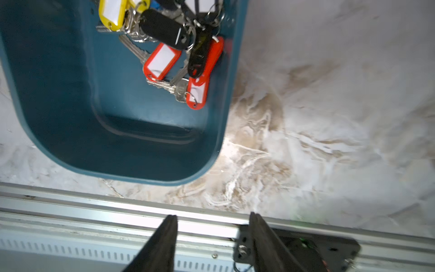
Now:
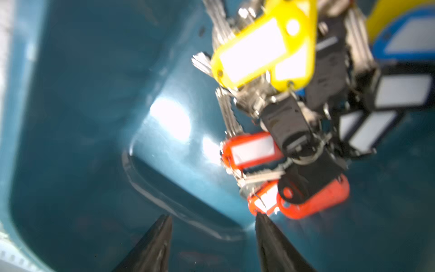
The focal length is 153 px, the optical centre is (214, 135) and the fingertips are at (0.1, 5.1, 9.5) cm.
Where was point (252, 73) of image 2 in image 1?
[121, 10]
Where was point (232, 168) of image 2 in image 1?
[158, 81]
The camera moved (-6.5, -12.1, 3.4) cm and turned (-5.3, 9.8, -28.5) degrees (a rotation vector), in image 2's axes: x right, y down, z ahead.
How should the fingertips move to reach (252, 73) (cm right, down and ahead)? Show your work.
Same point in image 1: (121, 10)
Lens distortion: small
Corrected for the turn = (121, 10) rotated by (5.3, -9.8, 28.5) degrees = (164, -73)
Shift in y = -73 - 73 = -146 px
Pixels from centre = -73 - 135 = -208 px
Depth = (focal length * move down - pixels from centre * move ahead) / shift = (153 * (-12.1) - (-208) * 3.4) / (-146) = (-1851.3 - (-707.2)) / (-146) = -1144.1 / (-146) = 7.8 cm
Right of the camera ≈ 2.0 cm
Down from the camera ≈ -3.0 cm
From the fingertips = (right, down, depth) - fingertips = (2.0, -3.0, 7.8) - (0.1, 5.1, 9.5) = (1.9, -8.1, -1.7) cm
Would closing now pinch that exact spot? no
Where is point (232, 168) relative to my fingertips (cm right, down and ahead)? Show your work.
Same point in image 1: (158, 81)
Lens distortion: small
Corrected for the turn = (158, 81) rotated by (5.3, -9.8, 28.5) degrees = (165, 31)
Shift in y = 31 - 168 = -137 px
Pixels from centre = 31 - 135 = -104 px
Depth = (focal length * move down - pixels from centre * move ahead) / shift = (153 * (-12.1) - (-104) * 3.4) / (-137) = (-1851.3 - (-353.6)) / (-137) = -1497.7 / (-137) = 10.9 cm
Right of the camera ≈ 1.3 cm
Down from the camera ≈ 2.2 cm
From the fingertips = (right, down, depth) - fingertips = (1.3, 2.2, 10.9) - (0.1, 5.1, 9.5) = (1.2, -2.9, 1.4) cm
Would closing now pinch that exact spot? no
